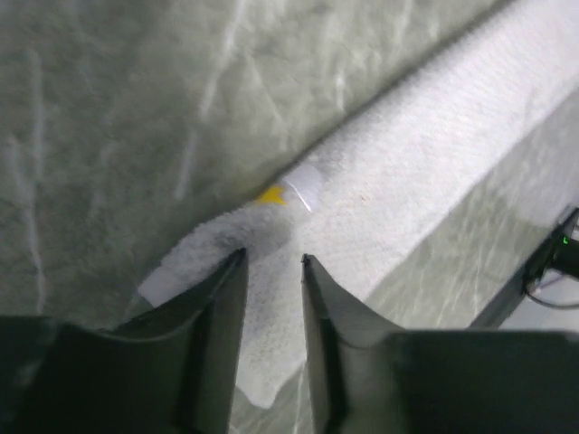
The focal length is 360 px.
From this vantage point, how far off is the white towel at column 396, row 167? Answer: 7.8in
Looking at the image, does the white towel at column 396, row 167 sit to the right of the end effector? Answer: yes
